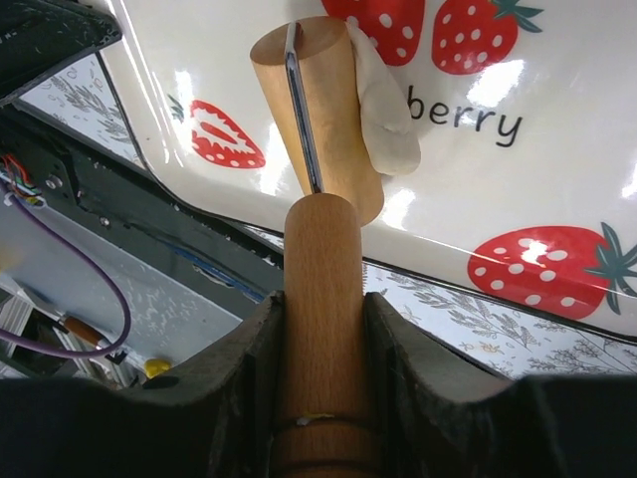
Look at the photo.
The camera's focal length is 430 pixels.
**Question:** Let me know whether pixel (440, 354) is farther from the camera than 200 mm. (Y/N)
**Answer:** N.

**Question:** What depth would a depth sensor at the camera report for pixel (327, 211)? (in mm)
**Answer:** 153 mm.

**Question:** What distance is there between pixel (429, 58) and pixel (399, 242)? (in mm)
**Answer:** 115 mm.

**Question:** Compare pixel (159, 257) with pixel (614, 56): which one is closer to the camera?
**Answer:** Pixel (614, 56).

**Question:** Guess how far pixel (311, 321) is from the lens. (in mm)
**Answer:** 124 mm.

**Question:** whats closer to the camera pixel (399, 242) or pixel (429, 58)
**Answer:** Pixel (429, 58).

